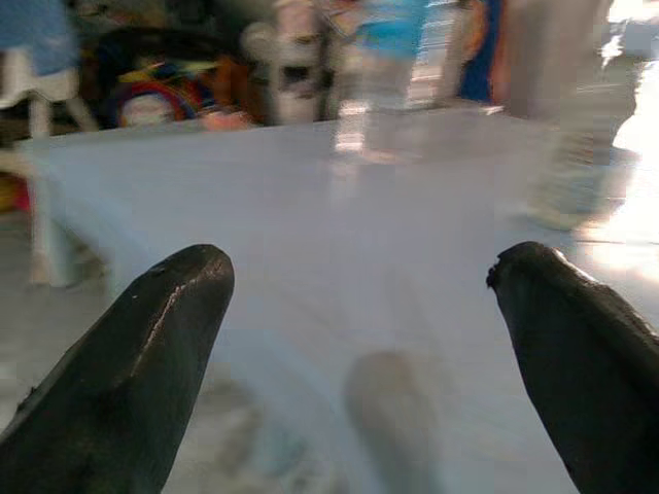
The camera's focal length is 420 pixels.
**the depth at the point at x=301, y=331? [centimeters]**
about 17.3 centimeters

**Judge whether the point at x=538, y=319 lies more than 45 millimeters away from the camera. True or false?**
true

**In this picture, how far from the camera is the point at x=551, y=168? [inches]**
about 11.5 inches

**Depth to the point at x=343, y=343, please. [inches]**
about 6.6 inches

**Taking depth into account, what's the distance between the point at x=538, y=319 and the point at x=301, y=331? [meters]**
about 0.107 meters

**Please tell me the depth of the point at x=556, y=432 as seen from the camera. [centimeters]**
about 7.8 centimeters

